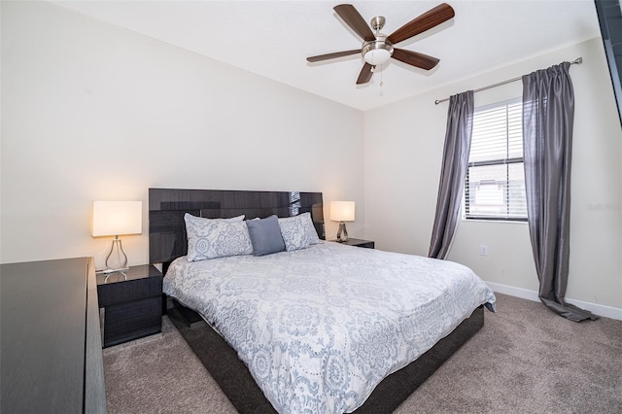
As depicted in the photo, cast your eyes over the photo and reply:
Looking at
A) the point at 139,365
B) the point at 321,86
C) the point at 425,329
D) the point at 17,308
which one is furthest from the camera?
the point at 321,86

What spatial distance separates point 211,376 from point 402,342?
123cm

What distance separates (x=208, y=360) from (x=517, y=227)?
11.1 ft

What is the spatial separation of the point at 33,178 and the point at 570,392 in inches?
155

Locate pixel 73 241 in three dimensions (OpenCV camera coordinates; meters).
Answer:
(-1.98, 0.29, 2.29)

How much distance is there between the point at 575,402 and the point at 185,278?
258 centimetres

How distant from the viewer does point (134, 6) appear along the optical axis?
2.24 meters

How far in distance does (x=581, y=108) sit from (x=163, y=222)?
166 inches

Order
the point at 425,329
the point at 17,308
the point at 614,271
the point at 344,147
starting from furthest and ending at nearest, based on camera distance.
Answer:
1. the point at 344,147
2. the point at 614,271
3. the point at 425,329
4. the point at 17,308

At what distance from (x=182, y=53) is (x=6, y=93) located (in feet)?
4.69

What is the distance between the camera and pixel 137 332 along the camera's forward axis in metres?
2.17

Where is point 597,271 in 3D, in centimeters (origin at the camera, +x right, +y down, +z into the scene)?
(276, 62, 264)

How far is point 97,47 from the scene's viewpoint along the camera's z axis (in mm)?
2385

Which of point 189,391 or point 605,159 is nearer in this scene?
point 189,391

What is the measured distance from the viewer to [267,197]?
3.36 meters

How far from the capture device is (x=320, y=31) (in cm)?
251

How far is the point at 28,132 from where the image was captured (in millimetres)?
2109

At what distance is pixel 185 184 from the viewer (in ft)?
9.36

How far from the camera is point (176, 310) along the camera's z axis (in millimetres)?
2309

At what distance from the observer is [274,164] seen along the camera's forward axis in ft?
11.6

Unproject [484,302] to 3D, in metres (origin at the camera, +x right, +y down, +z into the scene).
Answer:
(1.40, 0.77, 2.21)

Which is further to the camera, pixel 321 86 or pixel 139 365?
pixel 321 86

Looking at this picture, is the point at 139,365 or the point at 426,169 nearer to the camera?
the point at 139,365
